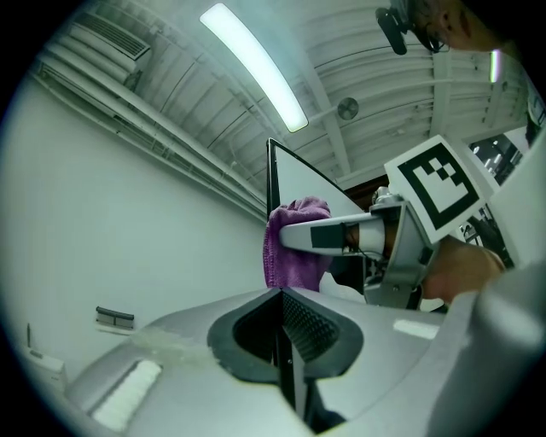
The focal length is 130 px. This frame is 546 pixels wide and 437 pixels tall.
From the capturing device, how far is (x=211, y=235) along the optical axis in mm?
1417

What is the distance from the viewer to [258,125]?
119.9 cm

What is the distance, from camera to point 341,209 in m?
0.402

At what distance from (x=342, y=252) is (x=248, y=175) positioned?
1926 mm

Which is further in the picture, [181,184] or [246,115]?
[181,184]

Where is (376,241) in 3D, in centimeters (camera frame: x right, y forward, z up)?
(8.0, 8.9, -1.5)

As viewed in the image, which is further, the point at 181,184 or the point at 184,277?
the point at 181,184

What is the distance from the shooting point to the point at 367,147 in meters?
1.408

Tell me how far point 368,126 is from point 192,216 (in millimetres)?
2352

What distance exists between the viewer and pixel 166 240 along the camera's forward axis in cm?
97.7

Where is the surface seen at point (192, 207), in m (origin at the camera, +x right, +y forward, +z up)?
(-0.970, 1.326, 0.173)

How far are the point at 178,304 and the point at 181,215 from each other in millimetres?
865

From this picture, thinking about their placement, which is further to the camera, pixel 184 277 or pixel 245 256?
pixel 245 256

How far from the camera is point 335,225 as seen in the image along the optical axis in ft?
0.336

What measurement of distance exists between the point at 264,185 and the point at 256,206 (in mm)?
397

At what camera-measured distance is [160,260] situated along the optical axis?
87.2cm

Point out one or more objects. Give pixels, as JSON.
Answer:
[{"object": "cloth", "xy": [295, 270]}]

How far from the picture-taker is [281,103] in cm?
77.7
